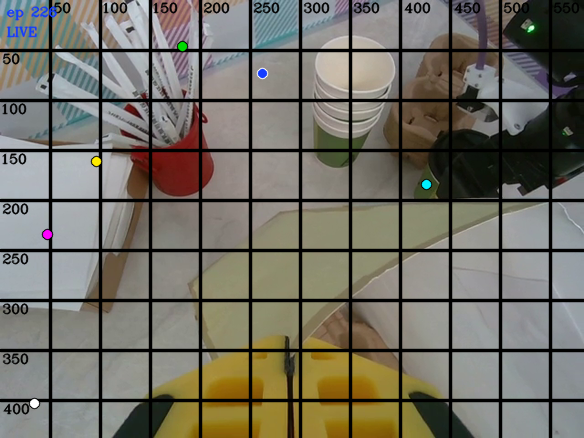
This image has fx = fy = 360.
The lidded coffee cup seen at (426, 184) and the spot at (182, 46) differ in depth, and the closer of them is the lidded coffee cup seen at (426, 184).
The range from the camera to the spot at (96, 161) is 464 millimetres.
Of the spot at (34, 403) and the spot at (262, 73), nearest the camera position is the spot at (34, 403).
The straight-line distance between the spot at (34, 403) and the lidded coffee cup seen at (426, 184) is 525 millimetres.
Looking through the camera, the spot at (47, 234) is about 418 millimetres away.
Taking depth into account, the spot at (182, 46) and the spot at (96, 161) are 251 millimetres apart.
